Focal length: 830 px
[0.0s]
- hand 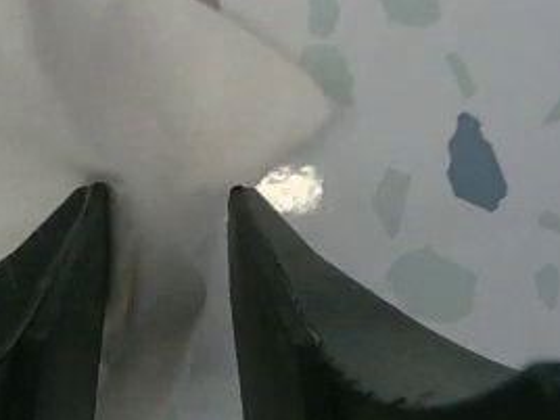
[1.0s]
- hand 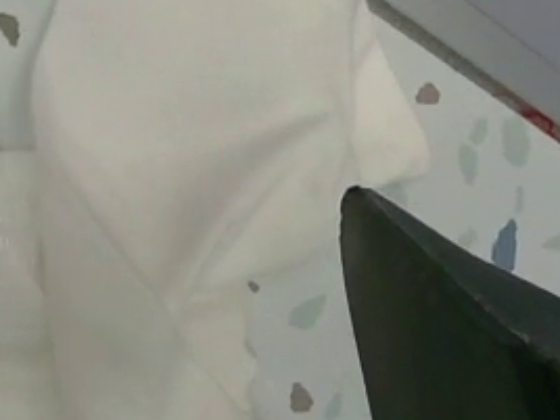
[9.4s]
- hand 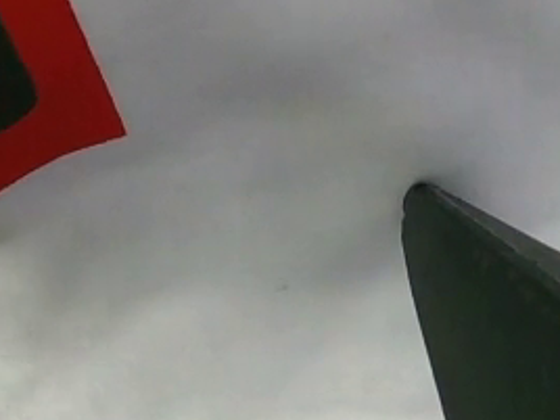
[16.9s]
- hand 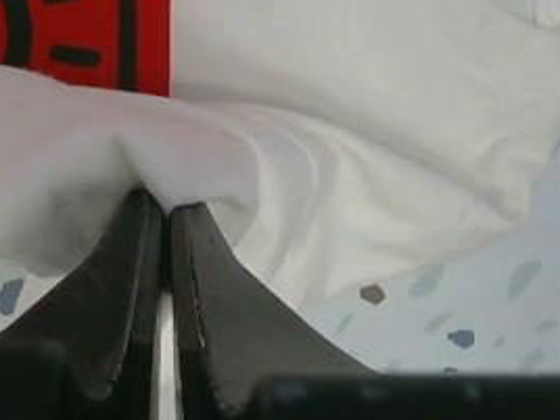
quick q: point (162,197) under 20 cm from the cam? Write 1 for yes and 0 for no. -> 1
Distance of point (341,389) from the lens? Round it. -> 3 cm.
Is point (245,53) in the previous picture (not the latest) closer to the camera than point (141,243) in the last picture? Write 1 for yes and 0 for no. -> 0
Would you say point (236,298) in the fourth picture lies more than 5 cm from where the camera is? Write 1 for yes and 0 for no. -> 1
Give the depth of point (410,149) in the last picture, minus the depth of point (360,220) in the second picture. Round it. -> 19 cm.
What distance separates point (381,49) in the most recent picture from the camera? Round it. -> 30 cm.
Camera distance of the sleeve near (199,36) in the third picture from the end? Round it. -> 26 cm.
